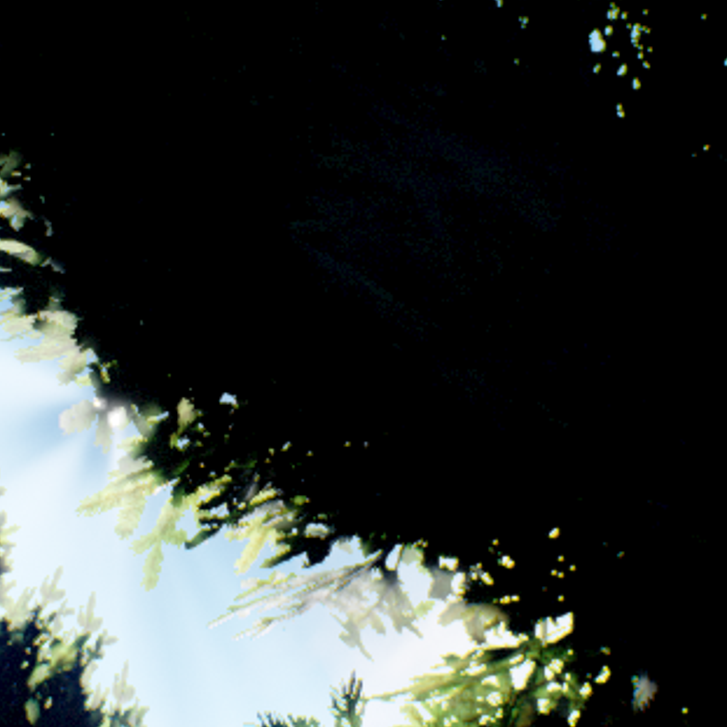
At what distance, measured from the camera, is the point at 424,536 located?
3.50 metres

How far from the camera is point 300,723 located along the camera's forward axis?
1767 mm

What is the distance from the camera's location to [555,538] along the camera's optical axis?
2334 mm

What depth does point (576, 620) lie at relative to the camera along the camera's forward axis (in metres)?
3.98

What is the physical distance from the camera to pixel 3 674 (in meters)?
6.37

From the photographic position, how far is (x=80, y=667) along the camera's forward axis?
25.6 feet

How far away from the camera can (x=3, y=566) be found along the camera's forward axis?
838cm

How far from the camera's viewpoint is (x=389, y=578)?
12.1 feet

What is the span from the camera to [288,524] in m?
3.89

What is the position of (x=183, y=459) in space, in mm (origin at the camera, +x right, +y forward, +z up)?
(-836, 3397, -422)
